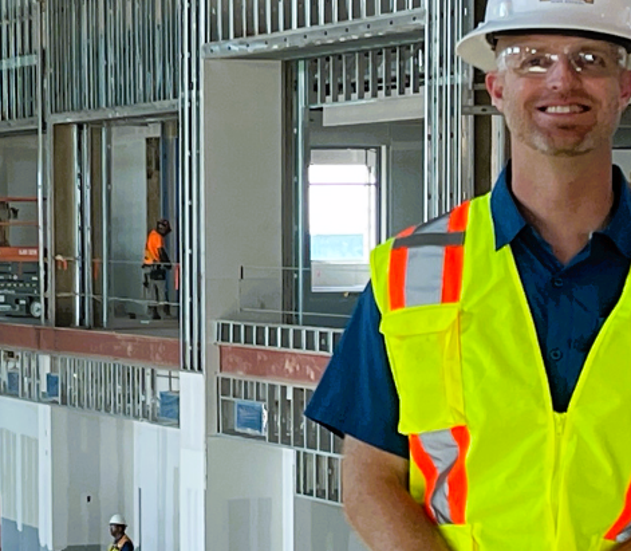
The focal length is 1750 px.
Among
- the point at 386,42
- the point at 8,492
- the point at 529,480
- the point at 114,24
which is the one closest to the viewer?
the point at 529,480

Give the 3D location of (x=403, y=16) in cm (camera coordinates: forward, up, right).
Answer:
(1899, 280, 96)

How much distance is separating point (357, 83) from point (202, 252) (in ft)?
9.97

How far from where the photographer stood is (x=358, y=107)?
21610mm

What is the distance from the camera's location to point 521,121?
2.86 meters

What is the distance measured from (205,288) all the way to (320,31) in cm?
410

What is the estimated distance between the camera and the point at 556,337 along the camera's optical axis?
2.80 metres

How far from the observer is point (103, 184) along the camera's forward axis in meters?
28.6

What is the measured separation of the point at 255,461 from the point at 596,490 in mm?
20816

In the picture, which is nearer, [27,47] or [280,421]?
[280,421]

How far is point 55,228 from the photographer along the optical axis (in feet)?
94.7

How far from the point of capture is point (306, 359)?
20706mm

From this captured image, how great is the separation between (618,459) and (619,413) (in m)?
0.07

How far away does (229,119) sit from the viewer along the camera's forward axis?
2275 centimetres

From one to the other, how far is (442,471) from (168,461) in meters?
24.3

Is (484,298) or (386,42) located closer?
(484,298)

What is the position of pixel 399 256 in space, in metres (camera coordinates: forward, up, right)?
(2.87, 0.03, 0.14)

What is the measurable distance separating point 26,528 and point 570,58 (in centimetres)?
2946

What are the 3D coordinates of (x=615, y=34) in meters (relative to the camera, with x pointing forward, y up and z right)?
(2.86, 0.39, 0.49)

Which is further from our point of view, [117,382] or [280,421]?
[117,382]

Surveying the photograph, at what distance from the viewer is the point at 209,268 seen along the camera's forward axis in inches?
898

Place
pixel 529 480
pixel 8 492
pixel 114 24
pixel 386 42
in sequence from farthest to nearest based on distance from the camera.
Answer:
pixel 8 492
pixel 114 24
pixel 386 42
pixel 529 480

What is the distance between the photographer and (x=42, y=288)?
29.3 metres
